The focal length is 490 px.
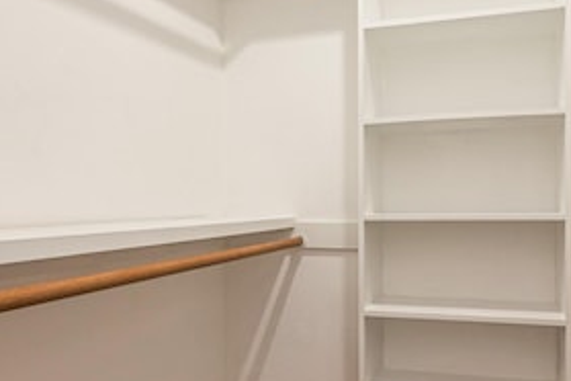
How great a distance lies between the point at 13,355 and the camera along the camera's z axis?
3.95 feet

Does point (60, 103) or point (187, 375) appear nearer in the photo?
point (60, 103)

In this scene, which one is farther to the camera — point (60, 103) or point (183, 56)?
point (183, 56)

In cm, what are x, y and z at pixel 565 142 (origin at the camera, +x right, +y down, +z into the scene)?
(80, -14, 133)

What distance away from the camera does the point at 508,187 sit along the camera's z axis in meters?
1.61

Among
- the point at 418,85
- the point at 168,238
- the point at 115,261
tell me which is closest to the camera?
the point at 168,238

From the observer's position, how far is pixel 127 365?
154cm

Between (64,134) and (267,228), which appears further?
(267,228)

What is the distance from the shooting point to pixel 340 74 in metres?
1.83

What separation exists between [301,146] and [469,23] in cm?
75

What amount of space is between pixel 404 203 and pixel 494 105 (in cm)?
46

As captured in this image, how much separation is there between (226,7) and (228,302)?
3.91 feet

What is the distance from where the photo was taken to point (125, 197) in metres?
1.52

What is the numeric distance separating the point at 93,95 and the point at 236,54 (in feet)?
2.43

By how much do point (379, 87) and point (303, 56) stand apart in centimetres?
36

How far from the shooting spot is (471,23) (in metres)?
1.46

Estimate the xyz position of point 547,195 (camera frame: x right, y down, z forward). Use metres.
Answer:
(0.88, 0.01, 1.57)

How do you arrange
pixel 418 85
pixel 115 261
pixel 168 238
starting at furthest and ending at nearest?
pixel 418 85
pixel 115 261
pixel 168 238

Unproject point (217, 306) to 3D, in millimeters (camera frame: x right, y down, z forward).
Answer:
(-246, 437, 1977)

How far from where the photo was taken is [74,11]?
133cm

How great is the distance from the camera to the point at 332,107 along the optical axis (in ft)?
6.05

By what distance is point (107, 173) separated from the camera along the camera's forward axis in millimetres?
1448

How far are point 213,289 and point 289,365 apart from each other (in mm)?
406
